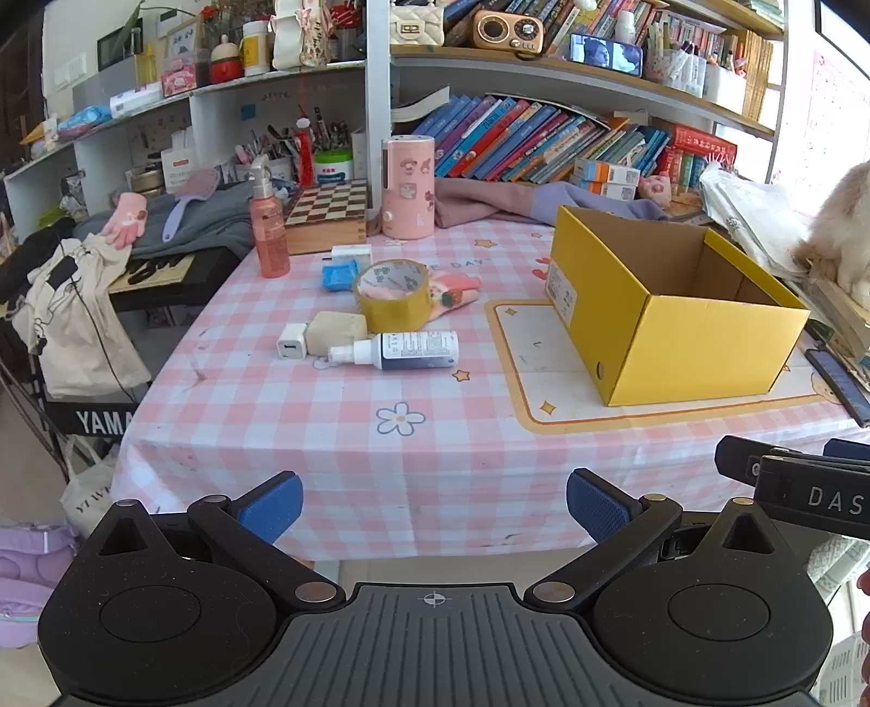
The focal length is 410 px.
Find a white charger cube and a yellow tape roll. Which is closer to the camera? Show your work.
White charger cube: at (292, 340), depth ≈ 36.9 cm
Yellow tape roll: at (395, 294), depth ≈ 42.9 cm
Comparison: 36.9 < 42.9
Closer: white charger cube
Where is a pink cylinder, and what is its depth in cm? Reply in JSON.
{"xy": [408, 185], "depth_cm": 56.0}
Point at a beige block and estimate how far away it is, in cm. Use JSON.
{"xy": [337, 332], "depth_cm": 37.3}
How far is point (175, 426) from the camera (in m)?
0.310
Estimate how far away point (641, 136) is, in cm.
71.9
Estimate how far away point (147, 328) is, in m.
0.963
